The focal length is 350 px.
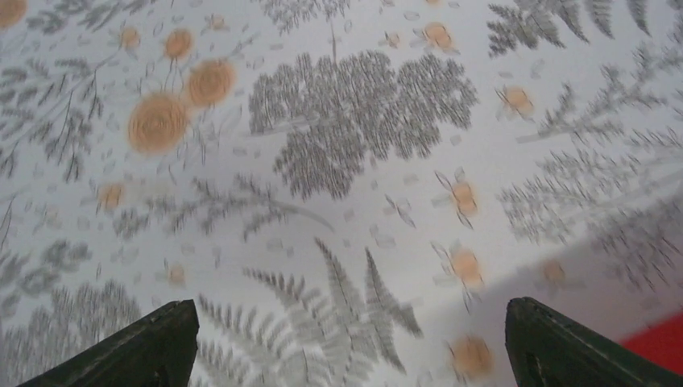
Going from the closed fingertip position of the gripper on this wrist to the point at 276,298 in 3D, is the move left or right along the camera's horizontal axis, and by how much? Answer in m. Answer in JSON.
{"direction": "left", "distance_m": 0.037}

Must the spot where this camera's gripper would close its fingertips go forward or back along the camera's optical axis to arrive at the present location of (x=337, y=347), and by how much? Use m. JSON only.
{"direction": "forward", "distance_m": 0.080}

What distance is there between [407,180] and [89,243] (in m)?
0.189

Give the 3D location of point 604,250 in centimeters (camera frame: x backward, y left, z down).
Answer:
(-16.8, -12.8, 2.8)

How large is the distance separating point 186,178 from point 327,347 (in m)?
0.125

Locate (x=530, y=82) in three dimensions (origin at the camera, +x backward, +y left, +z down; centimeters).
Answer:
(-19.0, -10.3, -6.0)

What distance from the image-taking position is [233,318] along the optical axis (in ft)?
0.607

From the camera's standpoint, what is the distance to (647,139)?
17.6 centimetres

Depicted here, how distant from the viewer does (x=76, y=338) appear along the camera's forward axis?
0.194 meters

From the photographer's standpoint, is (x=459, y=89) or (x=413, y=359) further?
(x=459, y=89)

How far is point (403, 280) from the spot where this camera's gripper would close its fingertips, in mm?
88

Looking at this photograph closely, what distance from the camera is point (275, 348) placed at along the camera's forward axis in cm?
17.9

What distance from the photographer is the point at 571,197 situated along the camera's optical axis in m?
0.175

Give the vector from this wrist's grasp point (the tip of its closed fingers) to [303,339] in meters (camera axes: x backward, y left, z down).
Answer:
(-0.083, 0.022, 0.041)

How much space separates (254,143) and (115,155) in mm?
91

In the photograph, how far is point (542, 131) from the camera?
0.603 feet

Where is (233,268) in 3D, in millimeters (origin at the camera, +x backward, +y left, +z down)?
(-191, 60, 42)

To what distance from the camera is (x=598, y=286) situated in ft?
0.543

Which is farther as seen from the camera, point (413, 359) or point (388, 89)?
point (388, 89)

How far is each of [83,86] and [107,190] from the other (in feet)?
0.253

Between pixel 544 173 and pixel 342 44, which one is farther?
pixel 342 44

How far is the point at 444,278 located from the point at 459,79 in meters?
0.110

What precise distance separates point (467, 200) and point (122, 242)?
0.196 meters

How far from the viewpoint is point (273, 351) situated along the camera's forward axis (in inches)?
7.05

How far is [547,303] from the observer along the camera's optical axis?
16.7 centimetres
